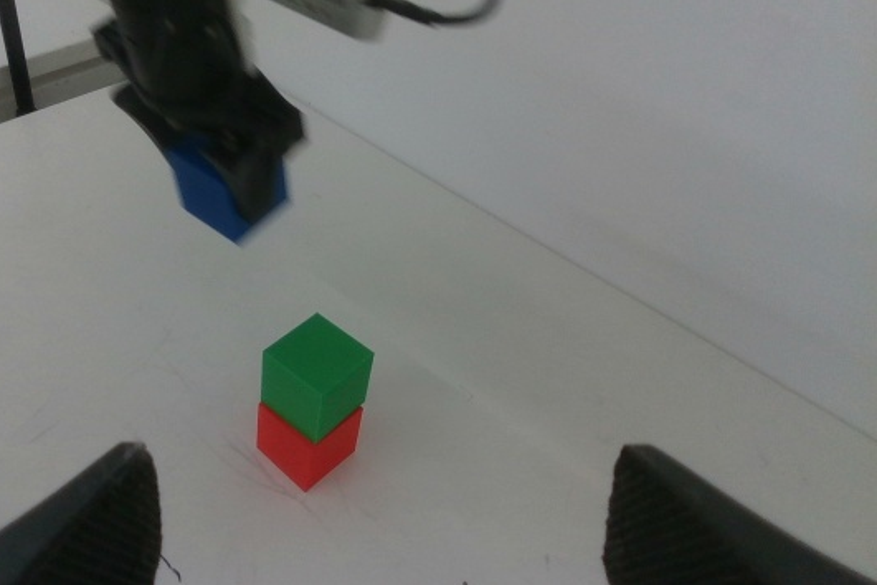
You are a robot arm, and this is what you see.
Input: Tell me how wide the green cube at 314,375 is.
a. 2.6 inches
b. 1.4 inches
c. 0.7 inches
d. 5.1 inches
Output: a
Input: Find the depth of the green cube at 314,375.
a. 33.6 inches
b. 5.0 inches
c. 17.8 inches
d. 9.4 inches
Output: c
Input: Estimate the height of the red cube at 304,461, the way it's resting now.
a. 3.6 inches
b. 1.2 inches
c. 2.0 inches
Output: c
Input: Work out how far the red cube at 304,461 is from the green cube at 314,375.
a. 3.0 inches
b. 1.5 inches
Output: a
